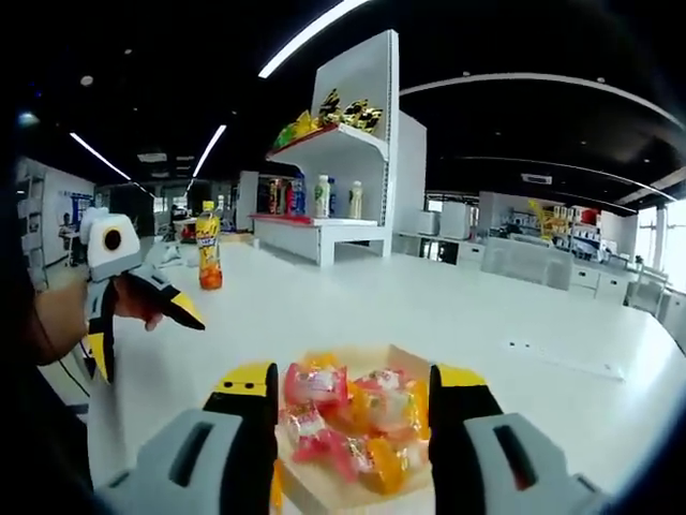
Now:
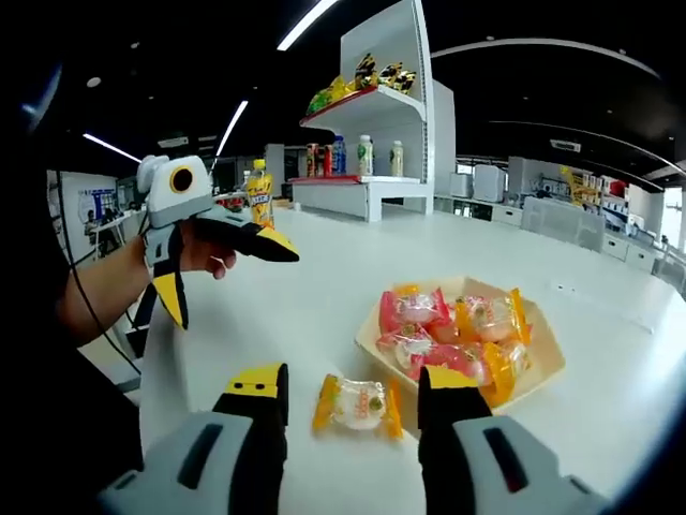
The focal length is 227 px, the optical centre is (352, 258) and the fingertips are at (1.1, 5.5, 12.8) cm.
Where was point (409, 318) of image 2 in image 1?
[306, 396]
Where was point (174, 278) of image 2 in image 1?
[102, 337]
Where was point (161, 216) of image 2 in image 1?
[97, 271]
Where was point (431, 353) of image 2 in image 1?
[319, 438]
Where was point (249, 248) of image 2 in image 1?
[167, 310]
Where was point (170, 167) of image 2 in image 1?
[103, 227]
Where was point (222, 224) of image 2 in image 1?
[147, 284]
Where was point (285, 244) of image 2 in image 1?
[194, 313]
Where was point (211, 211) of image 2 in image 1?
[140, 268]
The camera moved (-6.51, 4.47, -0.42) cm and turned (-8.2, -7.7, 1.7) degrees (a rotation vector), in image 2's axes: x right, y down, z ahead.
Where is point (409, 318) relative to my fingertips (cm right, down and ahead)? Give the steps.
Match in image 1: (306, 396)
Lens distortion: too large to triangulate
Estimated depth ≈ 20.0 cm
Right of the camera ≈ 5.3 cm
Down from the camera ≈ 5.5 cm
Offset = (right, down, depth) - fingertips = (5.3, 5.5, 20.0) - (1.1, 5.5, 12.8) = (4.2, 0.0, 7.2) cm
Would closing now pinch that exact spot? no
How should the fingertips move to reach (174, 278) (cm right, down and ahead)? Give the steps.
Match in image 1: (102, 337)
Lens distortion: too large to triangulate
Estimated depth ≈ 13.3 cm
Right of the camera ≈ -13.7 cm
Down from the camera ≈ 1.6 cm
Offset = (right, down, depth) - fingertips = (-13.7, 1.6, 13.3) - (1.1, 5.5, 12.8) = (-14.8, -3.9, 0.5) cm
Would closing now pinch that exact spot? no
